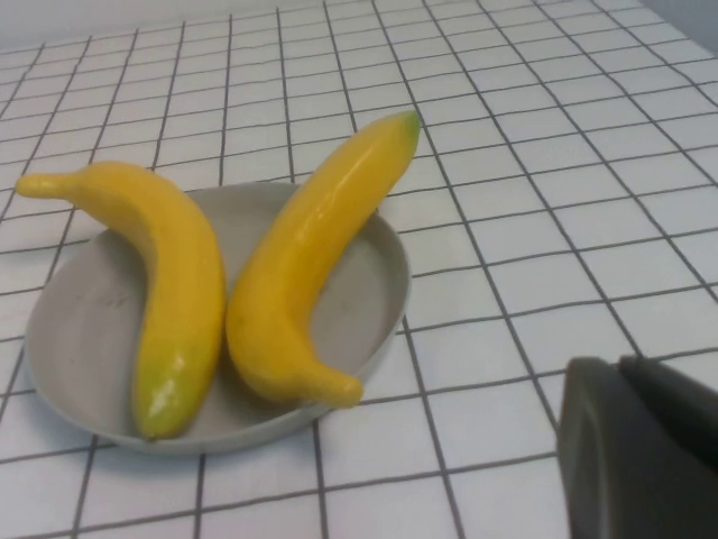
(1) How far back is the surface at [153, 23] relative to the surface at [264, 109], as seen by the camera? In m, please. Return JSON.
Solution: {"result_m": 0.175}
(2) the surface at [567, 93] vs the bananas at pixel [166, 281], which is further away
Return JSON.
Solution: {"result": "surface at [567, 93]"}
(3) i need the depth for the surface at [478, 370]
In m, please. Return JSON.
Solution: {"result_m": 0.307}
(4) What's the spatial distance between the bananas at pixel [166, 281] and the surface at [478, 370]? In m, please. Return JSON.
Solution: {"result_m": 0.148}
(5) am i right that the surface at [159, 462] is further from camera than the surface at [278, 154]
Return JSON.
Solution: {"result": false}
